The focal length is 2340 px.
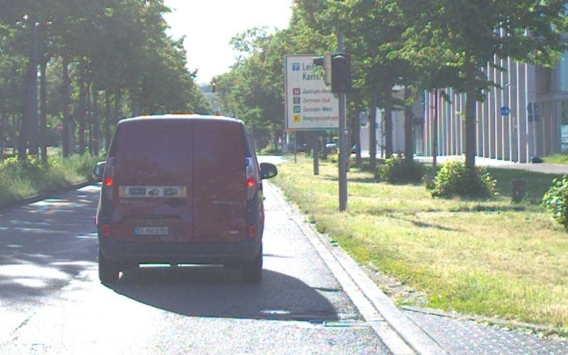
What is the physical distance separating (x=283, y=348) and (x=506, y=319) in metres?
2.20

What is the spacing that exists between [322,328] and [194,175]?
4.02m

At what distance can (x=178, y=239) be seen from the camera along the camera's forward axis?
78.4 feet

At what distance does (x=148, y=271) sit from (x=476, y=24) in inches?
1235

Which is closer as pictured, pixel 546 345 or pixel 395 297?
pixel 546 345

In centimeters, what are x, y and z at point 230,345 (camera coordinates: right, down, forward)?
(-41, 129, 1819)

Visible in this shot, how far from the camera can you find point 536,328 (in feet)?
60.2

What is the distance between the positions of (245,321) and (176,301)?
2.45 metres

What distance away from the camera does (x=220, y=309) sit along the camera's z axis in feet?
72.1

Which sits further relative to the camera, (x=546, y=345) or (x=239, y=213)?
(x=239, y=213)

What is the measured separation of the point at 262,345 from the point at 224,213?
5.65m

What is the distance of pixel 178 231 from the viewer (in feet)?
78.4

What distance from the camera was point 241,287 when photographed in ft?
82.5

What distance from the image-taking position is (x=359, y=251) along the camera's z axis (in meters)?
31.9

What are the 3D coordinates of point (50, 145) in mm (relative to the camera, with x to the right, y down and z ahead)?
(-6769, -908, 67746)

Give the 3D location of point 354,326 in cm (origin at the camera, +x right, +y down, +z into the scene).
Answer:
(62, 131, 2070)

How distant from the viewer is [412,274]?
25946 millimetres

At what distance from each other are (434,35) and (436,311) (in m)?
46.4

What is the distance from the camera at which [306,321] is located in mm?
20792

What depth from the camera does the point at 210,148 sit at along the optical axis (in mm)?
23800
